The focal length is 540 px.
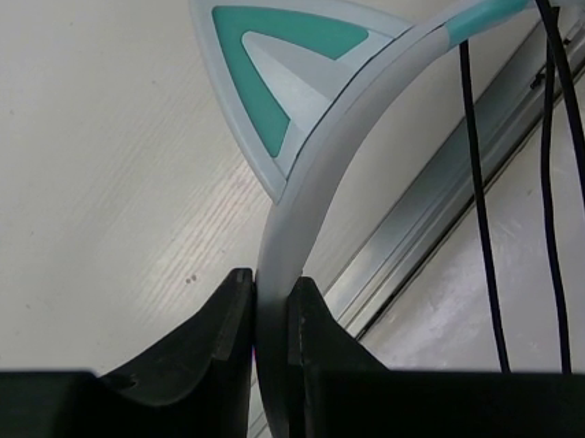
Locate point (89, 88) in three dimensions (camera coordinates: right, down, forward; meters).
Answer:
(-0.144, -0.093, 0.383)

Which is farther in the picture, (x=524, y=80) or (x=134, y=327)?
(x=134, y=327)

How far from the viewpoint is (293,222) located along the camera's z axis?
12.6cm

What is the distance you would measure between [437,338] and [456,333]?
0.046ft

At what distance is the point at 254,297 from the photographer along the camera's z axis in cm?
13.1

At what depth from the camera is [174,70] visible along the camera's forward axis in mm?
375

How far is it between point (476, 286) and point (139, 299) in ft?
0.804

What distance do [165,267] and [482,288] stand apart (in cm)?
22.8

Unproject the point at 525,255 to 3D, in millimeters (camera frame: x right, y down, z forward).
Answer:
(159, 25, 365)

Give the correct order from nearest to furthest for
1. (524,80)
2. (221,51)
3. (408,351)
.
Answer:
(221,51)
(524,80)
(408,351)

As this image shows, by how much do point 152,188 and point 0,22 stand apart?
0.524 feet

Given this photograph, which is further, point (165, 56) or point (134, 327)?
point (134, 327)

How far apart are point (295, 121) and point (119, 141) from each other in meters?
0.290

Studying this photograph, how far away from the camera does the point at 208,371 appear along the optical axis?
79 mm

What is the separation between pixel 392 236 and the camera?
14.96 inches

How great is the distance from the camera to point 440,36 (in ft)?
0.405

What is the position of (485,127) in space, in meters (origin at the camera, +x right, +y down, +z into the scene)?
(0.131, -0.061, 0.363)

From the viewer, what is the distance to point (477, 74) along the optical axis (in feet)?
1.173

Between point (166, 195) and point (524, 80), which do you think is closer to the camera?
point (524, 80)

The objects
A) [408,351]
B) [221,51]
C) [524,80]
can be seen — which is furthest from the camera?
[408,351]

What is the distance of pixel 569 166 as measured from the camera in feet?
1.159

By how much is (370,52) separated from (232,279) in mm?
64

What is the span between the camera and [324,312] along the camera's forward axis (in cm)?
11.0
